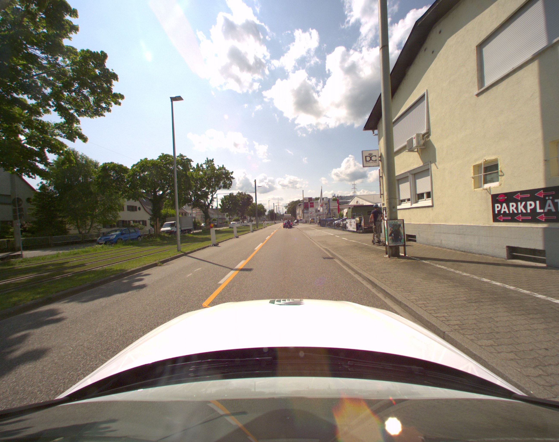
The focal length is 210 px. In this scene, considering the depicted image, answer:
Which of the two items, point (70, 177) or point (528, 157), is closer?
point (528, 157)

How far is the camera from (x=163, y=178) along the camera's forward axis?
23.6m

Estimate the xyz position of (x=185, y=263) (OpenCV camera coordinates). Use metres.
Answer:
(-3.86, 1.71, 8.27)

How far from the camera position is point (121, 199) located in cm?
2695

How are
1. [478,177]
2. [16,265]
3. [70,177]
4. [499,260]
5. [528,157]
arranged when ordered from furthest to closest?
[70,177] > [16,265] > [478,177] > [499,260] > [528,157]

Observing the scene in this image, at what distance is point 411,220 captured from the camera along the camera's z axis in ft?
33.2

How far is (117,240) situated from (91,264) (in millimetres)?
9750

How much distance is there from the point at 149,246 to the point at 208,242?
4.38 m

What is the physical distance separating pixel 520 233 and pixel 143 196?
28205 mm

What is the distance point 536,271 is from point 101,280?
35.7 ft

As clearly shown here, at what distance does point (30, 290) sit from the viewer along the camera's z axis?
5374 mm

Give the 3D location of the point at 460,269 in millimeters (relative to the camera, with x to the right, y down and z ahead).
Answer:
(4380, 1209, 5181)

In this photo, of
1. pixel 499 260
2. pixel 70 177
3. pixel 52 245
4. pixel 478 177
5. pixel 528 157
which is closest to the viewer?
pixel 528 157

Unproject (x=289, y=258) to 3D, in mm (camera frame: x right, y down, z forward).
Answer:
(262, 1531, 8283)

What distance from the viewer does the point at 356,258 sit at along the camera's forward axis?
744 centimetres

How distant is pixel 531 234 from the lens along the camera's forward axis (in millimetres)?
5152

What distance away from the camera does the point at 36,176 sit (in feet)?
36.1

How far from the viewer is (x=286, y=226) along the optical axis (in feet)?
135

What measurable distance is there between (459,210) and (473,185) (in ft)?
3.05

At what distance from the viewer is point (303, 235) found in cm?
1964

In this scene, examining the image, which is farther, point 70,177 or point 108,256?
point 70,177

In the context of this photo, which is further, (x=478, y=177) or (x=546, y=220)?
(x=478, y=177)

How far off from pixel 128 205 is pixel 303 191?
156 feet
